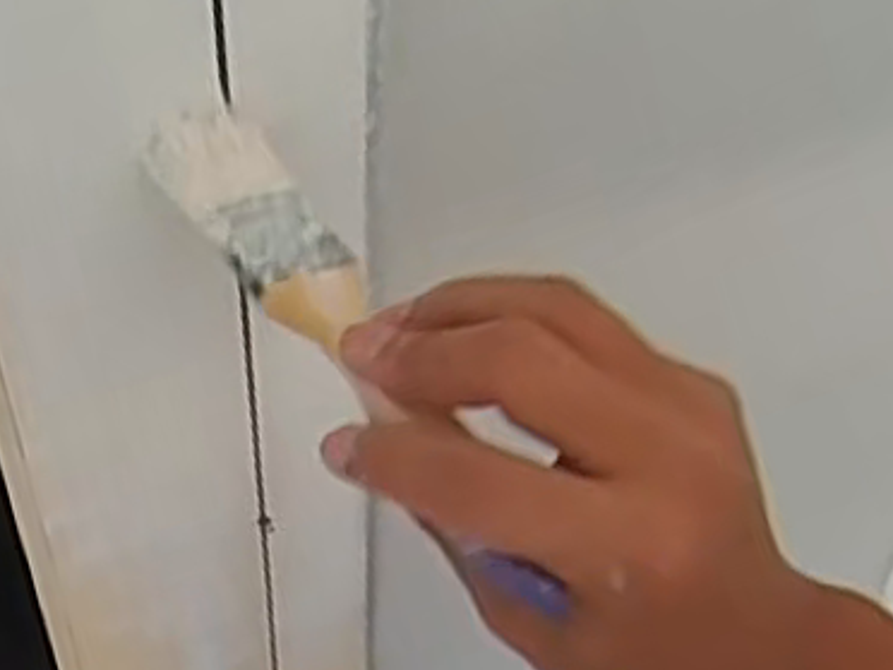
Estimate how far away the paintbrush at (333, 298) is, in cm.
37.1
